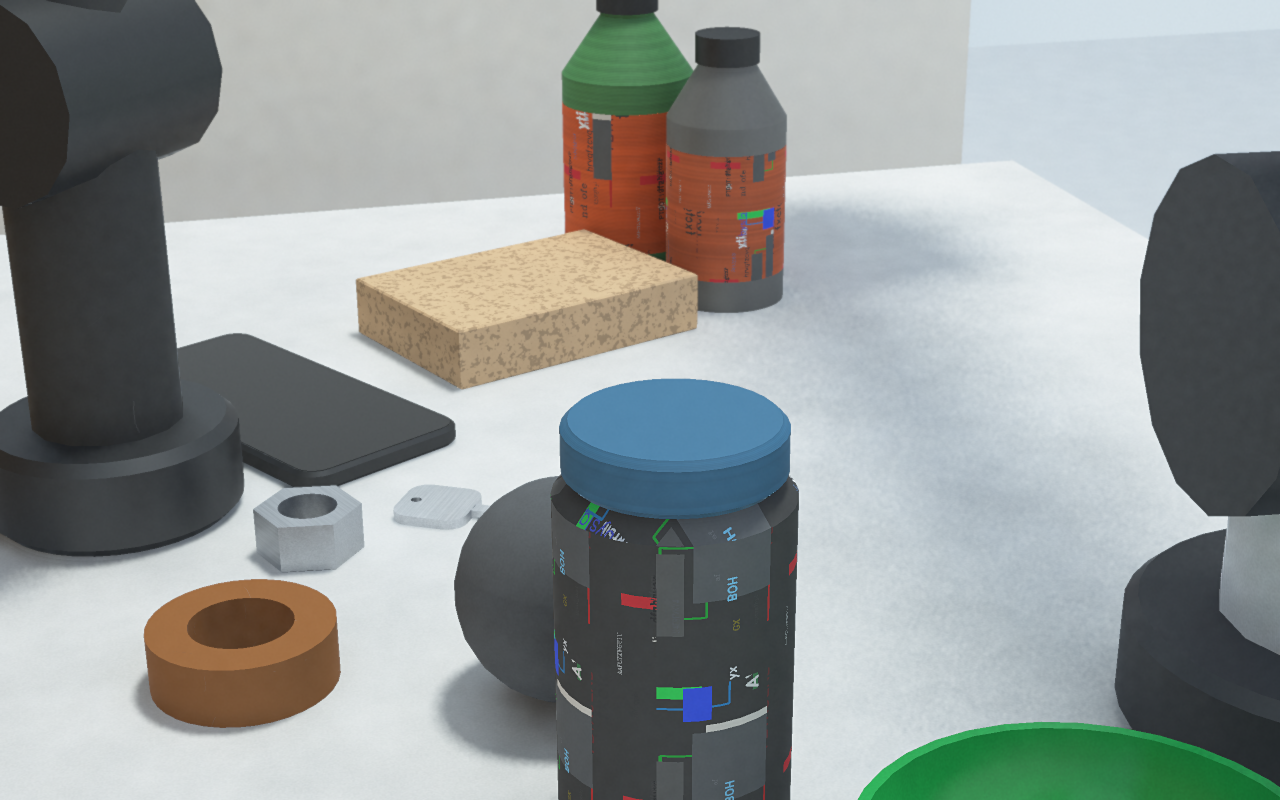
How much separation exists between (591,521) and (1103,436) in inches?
13.95

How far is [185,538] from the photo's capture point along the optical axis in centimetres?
66.7

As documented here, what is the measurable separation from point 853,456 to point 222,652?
0.28 meters

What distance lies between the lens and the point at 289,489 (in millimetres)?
665

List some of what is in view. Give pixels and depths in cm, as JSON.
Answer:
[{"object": "jar", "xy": [674, 594], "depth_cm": 44.9}, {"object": "key", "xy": [439, 507], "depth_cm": 68.2}]

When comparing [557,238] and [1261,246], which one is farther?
[557,238]

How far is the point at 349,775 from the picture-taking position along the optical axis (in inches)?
20.81

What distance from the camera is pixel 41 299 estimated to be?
639mm

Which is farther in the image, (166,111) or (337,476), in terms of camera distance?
(337,476)

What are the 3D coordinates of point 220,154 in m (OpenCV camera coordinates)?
(-0.248, -0.145, 1.123)

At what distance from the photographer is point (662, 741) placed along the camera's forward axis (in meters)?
0.47

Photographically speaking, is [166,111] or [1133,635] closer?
[1133,635]

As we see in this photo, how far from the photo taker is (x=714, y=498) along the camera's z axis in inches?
17.49

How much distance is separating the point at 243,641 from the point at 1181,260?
0.30 meters

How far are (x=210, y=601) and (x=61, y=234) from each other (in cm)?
13.8

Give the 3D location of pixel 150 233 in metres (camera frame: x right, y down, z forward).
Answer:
(-0.166, -0.057, 0.645)

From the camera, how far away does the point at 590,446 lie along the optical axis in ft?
1.48

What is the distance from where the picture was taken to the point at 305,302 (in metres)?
0.91
